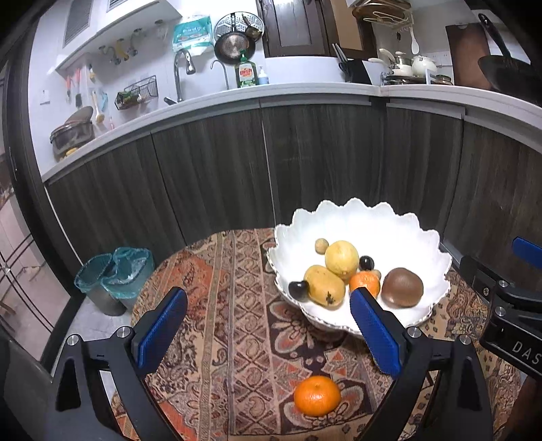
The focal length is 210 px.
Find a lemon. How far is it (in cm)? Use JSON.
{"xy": [341, 256], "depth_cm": 28.4}
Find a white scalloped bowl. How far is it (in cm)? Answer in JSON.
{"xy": [417, 237], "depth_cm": 29.9}
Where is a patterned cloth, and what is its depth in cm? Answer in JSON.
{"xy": [237, 305], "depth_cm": 29.9}
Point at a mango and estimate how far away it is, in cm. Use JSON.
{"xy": [323, 286], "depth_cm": 26.2}
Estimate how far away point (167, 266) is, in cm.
38.6
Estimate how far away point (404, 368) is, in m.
0.047
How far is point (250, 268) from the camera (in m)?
0.364
